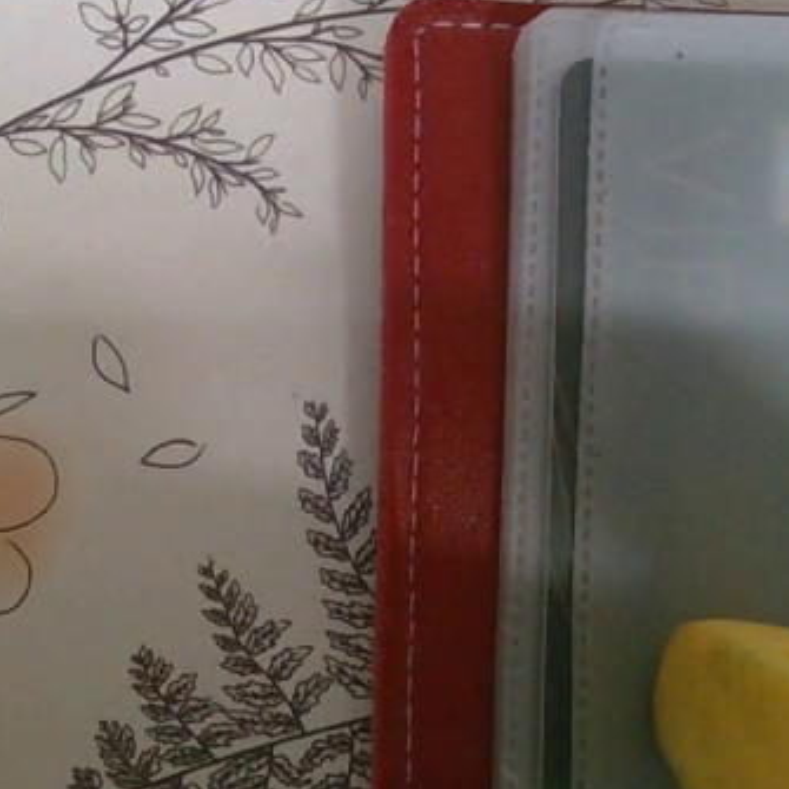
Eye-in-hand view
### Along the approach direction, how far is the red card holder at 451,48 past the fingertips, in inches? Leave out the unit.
1.3

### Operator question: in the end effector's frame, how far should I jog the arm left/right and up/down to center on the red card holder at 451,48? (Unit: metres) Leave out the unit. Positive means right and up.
0.019, 0.055

